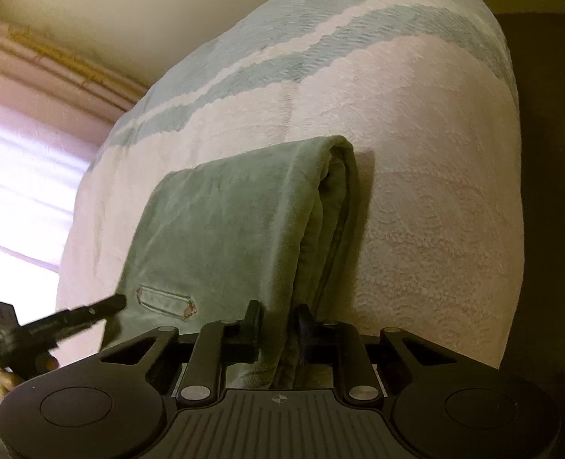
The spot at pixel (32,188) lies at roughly 1226 mm from the camera.
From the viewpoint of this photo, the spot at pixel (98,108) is 1527 mm away.
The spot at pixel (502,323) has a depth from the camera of 102 mm.
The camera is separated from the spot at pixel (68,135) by 1394 mm.
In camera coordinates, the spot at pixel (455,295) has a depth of 117 mm.
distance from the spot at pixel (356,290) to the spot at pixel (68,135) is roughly 1975 mm
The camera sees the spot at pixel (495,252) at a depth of 113 mm.
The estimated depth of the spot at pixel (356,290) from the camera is 149 mm.
